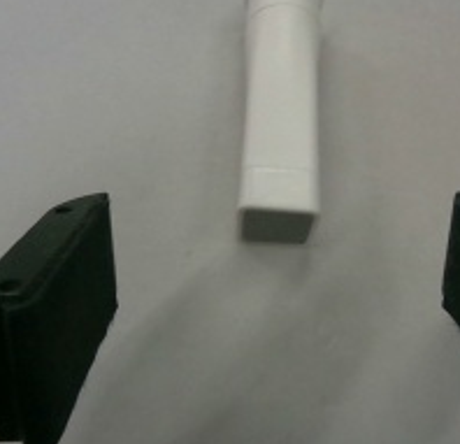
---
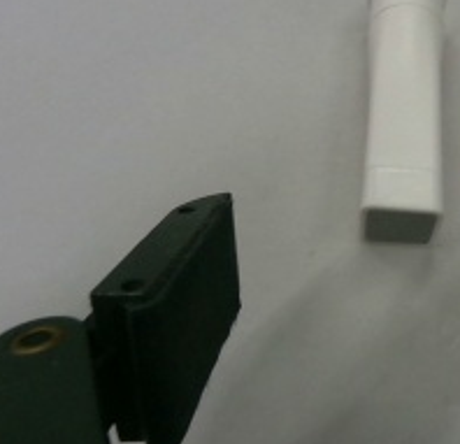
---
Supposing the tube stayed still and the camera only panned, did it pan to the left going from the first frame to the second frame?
yes
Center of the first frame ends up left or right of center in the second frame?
right
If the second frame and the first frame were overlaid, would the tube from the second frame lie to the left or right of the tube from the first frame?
right
